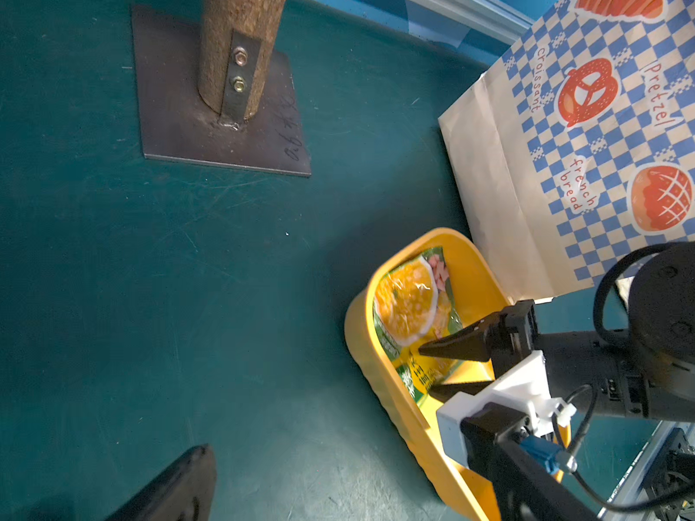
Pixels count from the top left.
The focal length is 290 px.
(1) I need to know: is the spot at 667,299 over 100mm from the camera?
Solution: Yes
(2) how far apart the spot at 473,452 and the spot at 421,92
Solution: My estimate is 43.2cm.
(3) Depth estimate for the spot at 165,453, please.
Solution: Somewhere near 18.7cm.
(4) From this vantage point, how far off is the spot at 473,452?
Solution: Looks like 15.2cm.
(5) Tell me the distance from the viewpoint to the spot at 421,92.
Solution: About 43.2cm.
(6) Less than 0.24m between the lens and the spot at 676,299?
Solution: Yes
